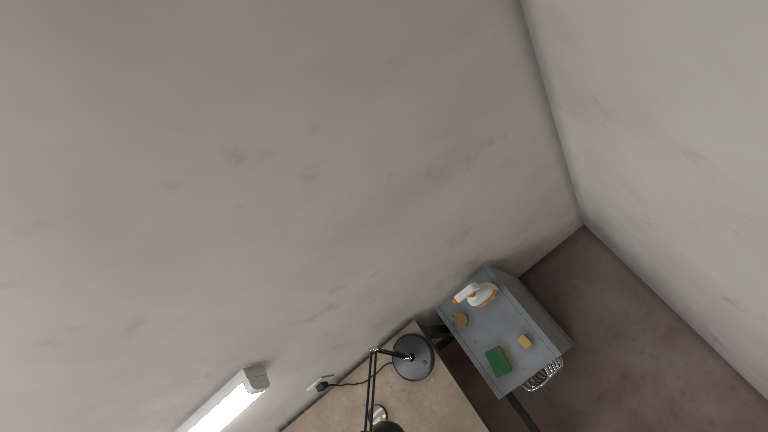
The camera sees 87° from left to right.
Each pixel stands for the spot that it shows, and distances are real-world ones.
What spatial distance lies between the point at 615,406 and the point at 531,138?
1.48m

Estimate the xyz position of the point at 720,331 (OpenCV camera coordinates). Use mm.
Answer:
(1068, 367, 1294)

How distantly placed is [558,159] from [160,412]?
1238mm

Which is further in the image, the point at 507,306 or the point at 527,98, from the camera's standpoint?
the point at 507,306

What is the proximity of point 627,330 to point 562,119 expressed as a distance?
1.38 m

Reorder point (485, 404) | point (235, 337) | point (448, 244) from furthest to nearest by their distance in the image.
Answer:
point (485, 404), point (448, 244), point (235, 337)

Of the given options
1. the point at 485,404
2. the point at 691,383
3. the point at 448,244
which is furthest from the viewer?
the point at 485,404

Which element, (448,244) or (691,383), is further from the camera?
(691,383)

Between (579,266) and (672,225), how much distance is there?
4.012 feet

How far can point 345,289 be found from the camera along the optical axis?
3.413 feet

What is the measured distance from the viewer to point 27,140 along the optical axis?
38.5 cm

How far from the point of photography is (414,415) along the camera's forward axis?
1.47 m

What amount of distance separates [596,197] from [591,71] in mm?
777

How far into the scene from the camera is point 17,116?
36.6 cm

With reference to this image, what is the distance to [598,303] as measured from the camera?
6.302 ft

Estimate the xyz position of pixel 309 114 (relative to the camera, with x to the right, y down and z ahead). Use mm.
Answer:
(-100, -136, 548)

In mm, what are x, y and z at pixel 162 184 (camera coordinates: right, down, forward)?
(-274, -39, 504)

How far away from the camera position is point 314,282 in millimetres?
919

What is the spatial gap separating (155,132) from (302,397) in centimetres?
138.4

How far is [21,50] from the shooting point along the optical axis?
33.3 centimetres

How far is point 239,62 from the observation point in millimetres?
441

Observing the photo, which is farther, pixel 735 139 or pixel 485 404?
pixel 485 404

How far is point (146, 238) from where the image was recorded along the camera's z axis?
0.55m
